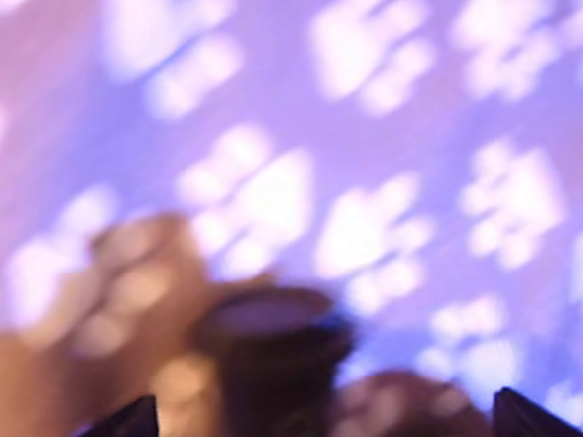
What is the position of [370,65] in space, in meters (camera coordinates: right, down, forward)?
(0.020, -0.039, 0.185)

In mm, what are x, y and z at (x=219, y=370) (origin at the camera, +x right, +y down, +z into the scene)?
(-17, 35, 164)

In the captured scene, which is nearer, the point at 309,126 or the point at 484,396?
the point at 309,126

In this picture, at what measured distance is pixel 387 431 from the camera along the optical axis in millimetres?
185

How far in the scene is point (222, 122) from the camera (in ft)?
0.544

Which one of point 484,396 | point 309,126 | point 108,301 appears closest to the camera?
point 108,301

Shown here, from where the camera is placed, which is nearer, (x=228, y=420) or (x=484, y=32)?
(x=228, y=420)

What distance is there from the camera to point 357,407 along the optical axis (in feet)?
0.592

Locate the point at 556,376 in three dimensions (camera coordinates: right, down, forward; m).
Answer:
(0.078, 0.047, 0.212)

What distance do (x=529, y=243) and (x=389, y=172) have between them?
5.2 centimetres

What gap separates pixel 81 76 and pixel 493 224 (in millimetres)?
116

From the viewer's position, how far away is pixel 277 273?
0.171 meters

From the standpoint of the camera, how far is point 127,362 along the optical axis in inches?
6.09

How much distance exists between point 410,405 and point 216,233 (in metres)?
0.070

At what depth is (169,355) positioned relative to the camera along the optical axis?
159mm

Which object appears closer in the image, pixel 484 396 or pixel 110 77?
pixel 110 77

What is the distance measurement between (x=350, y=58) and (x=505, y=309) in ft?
0.270

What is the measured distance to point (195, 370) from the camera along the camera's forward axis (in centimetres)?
16.2

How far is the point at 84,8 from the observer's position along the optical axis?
0.497 ft

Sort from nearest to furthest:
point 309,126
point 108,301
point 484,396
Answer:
point 108,301 < point 309,126 < point 484,396

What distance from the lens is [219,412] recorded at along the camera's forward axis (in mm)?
164

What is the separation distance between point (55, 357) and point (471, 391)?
111 mm

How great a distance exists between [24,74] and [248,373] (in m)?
0.080
